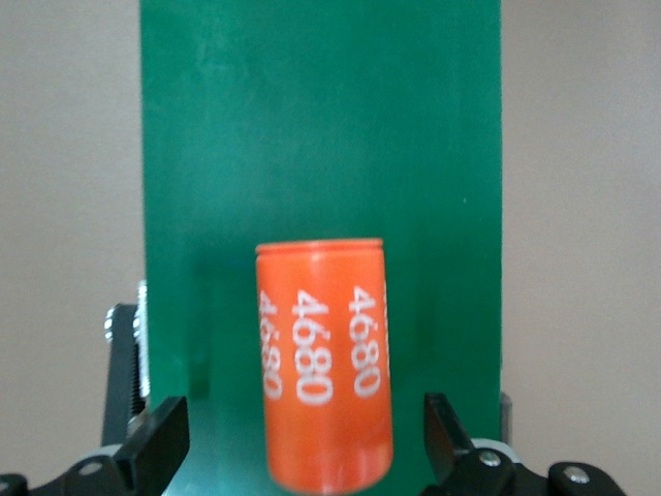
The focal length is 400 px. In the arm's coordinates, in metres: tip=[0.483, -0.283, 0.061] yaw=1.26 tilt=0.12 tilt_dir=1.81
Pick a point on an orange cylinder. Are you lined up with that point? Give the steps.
Orange cylinder: pixel (325, 362)
Going straight down, the gripper lands at: (308, 403)
Error right in the image ~ 0.004 m
Error up in the image ~ 0.029 m
Image right, in the arm's axes = (cos(yaw), sin(yaw)) = (cos(1.26), sin(1.26)) = (0.306, 0.952)
Image up, in the arm's axes = (-sin(yaw), cos(yaw)) = (-0.952, 0.306)
Move = error right * image right + error up * image up = 0.004 * (0.306, 0.952) + 0.029 * (-0.952, 0.306) = (-0.026, 0.013) m
Goal = tip + move = (0.483, -0.283) + (-0.026, 0.013) = (0.457, -0.270) m
Length of the move = sqrt((-0.026)**2 + 0.013**2) = 0.029 m
Lined up (within 0.02 m)? 0.029 >= 0.02, so no
